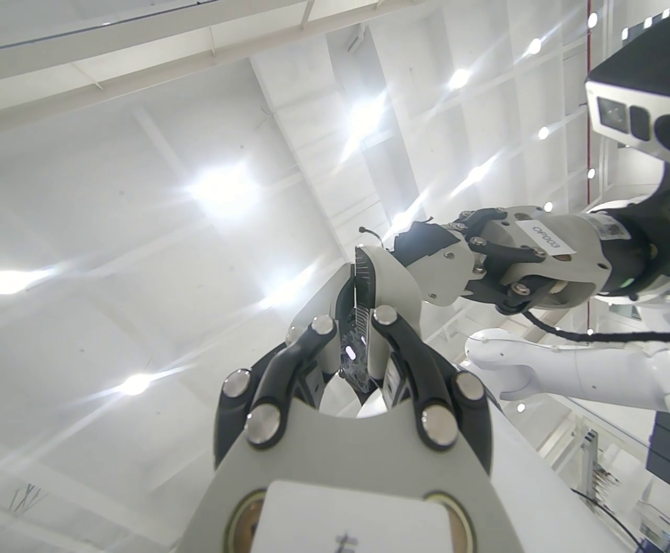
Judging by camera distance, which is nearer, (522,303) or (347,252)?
(522,303)

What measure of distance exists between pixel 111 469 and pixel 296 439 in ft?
11.66

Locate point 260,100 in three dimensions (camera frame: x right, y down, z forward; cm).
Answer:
(-85.6, -143.2, 211.3)

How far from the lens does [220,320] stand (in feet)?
7.67

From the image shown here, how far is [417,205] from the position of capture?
289.5 cm

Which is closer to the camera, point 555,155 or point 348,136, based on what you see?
point 348,136

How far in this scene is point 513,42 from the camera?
114.54 inches

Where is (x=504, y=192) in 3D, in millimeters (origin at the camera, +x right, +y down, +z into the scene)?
(2296, -1006, 3585)

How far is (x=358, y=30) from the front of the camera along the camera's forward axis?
2.21 metres

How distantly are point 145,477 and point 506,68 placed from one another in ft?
20.43

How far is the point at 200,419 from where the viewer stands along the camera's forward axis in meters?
2.51

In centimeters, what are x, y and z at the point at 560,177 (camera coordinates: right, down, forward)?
(361.5, -141.8, 412.0)

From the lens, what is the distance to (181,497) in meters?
2.64

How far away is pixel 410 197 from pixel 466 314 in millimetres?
2384

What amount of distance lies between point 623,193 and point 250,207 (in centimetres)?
671.6

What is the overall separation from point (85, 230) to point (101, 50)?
1.26 m

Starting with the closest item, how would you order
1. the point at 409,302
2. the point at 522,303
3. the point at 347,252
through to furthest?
the point at 409,302 → the point at 522,303 → the point at 347,252

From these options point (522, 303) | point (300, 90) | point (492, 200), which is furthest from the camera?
point (492, 200)

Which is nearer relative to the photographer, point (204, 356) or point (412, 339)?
point (412, 339)

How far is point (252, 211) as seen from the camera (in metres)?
2.25

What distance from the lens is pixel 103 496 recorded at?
6.483ft

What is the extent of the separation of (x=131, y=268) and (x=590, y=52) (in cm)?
653.4

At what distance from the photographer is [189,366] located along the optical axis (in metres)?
2.27
